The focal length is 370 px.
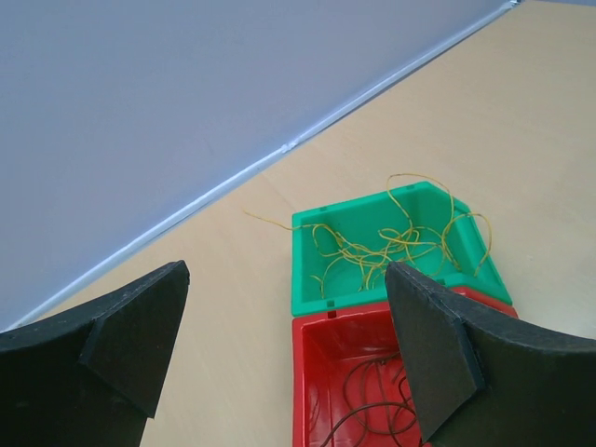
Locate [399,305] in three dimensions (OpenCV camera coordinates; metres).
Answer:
(0.037, 0.029, 0.136)

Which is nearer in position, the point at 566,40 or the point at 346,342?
the point at 346,342

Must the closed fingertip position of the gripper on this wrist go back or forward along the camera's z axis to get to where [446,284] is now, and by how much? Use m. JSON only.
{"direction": "forward", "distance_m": 0.128}

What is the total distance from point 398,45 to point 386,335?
527 millimetres

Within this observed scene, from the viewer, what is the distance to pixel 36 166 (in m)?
0.456

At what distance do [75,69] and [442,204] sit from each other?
1.443ft

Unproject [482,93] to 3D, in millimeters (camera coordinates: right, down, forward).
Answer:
(271, -201, 537)

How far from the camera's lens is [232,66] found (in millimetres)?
509

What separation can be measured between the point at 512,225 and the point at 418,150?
171 mm

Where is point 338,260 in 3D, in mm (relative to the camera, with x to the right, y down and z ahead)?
(42, 35, 402)

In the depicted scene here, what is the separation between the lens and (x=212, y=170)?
1.913 ft

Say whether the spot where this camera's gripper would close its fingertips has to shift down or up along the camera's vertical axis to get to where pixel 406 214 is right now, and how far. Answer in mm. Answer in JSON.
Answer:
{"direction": "up", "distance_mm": 31}

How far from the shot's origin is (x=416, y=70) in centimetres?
64.0

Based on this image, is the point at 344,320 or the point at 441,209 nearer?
the point at 344,320

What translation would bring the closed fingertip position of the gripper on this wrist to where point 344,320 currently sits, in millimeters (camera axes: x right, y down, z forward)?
(40, 57, 141)

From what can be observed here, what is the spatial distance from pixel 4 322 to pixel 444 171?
26.57 inches

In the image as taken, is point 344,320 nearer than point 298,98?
Yes

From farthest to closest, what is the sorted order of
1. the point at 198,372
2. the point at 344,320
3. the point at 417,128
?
1. the point at 417,128
2. the point at 198,372
3. the point at 344,320

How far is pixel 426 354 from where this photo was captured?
4.19 inches

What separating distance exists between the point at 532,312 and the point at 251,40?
469 millimetres

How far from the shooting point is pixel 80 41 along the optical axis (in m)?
0.409

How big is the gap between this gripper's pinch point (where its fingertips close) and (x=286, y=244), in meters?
0.318

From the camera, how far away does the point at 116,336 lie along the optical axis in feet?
0.308

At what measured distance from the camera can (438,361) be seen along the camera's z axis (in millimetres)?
97

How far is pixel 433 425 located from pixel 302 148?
0.524m

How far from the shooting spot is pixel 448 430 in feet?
0.301

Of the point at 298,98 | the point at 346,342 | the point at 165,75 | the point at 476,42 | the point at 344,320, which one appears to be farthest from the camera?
the point at 476,42
